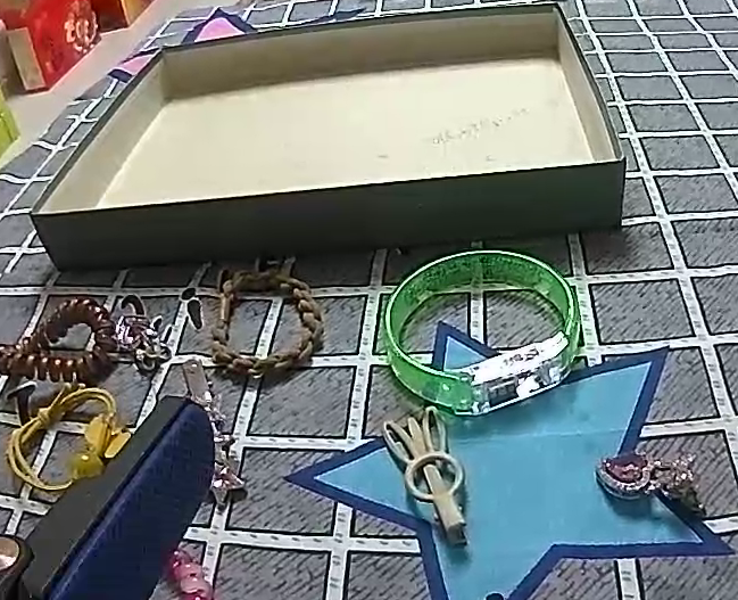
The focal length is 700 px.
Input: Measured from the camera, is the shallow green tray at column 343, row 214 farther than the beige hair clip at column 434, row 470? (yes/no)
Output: Yes.
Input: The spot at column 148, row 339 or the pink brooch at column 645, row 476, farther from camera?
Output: The spot at column 148, row 339.
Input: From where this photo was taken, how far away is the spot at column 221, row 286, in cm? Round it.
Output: 31cm.
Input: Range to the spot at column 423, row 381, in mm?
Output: 242mm.
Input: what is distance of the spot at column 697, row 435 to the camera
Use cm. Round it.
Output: 21cm.
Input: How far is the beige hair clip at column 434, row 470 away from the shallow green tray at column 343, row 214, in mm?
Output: 126mm.
